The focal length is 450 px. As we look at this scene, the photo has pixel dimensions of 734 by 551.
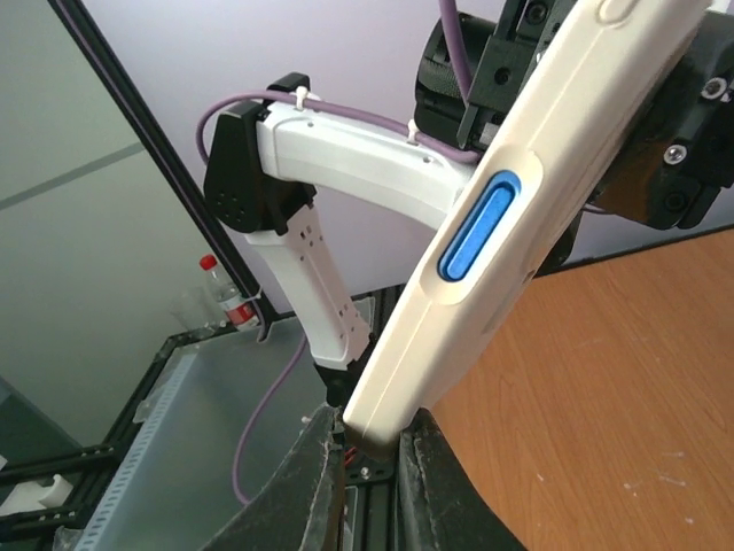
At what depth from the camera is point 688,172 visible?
157 mm

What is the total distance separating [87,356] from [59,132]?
62.9cm

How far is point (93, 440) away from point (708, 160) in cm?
173.3

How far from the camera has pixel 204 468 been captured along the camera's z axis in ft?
2.250

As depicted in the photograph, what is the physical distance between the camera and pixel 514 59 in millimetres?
180

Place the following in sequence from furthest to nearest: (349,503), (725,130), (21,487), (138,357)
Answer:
(138,357) → (21,487) → (349,503) → (725,130)

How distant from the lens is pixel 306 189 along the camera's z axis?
43.3cm

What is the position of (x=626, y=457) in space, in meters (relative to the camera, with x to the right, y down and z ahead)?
(0.278, 0.197, 0.474)

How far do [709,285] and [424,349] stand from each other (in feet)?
2.294

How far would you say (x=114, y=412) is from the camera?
1348 mm

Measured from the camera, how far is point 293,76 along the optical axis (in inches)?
14.72

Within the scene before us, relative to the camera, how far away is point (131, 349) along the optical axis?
118.7 cm

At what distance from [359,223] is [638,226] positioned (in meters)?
0.489

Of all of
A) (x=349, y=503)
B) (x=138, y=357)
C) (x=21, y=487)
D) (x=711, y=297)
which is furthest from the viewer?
(x=138, y=357)

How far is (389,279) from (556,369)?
0.376 meters

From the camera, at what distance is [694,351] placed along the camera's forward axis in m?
0.542

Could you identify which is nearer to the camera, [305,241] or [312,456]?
[312,456]

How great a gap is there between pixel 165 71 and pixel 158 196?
1.041 ft

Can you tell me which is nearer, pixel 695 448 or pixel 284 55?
pixel 695 448

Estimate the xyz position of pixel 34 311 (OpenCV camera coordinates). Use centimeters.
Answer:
(-85.7, 9.9, 114.6)

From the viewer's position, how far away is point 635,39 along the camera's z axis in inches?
2.74

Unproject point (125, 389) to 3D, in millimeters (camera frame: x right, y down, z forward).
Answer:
(-694, 335, 1281)
